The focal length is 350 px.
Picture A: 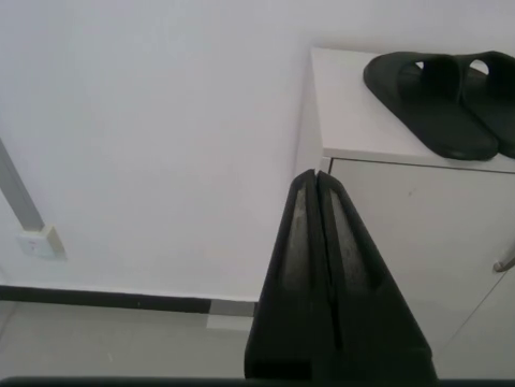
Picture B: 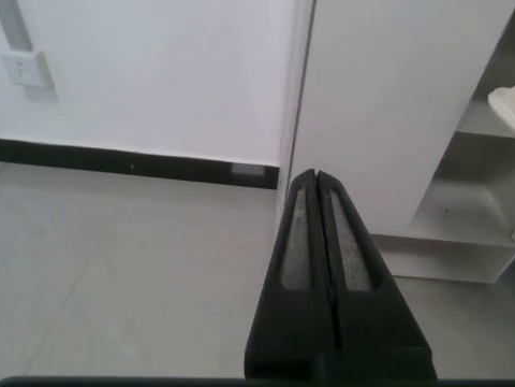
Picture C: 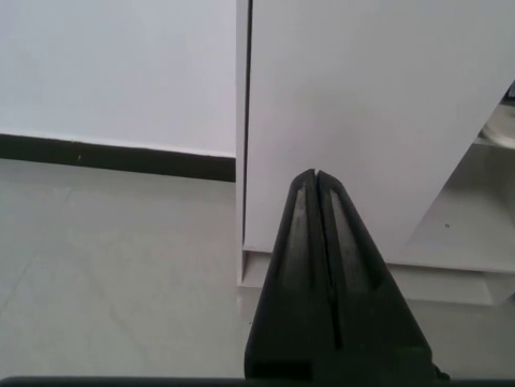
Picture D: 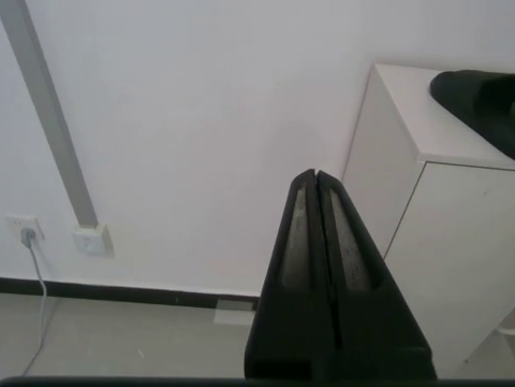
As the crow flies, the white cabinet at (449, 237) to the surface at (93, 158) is 465 millimeters.
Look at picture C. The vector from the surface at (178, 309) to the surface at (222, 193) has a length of 183 millimeters.
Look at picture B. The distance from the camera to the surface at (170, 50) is 526 millimeters.
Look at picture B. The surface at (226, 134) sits 601 millimeters from the camera.
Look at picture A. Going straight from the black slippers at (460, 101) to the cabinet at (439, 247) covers 117 millimeters.
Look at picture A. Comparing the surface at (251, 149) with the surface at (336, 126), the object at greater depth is the surface at (251, 149).
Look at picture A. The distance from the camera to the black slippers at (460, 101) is 262 millimeters.
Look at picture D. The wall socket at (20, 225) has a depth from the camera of 601 millimeters.
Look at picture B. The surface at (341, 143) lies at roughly 381 millimeters from the camera.
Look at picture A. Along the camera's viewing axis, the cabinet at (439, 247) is 269 millimeters out.
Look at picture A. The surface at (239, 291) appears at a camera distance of 653 millimeters.
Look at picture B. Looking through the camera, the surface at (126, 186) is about 635 millimeters away.
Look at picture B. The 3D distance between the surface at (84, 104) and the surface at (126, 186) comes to 147 millimeters.
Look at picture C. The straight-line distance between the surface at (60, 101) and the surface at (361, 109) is 420 millimeters.
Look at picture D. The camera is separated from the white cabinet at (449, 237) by 299 millimeters.
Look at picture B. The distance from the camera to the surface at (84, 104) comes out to 586 millimeters.
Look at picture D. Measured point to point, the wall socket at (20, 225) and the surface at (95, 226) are 126 millimeters apart.
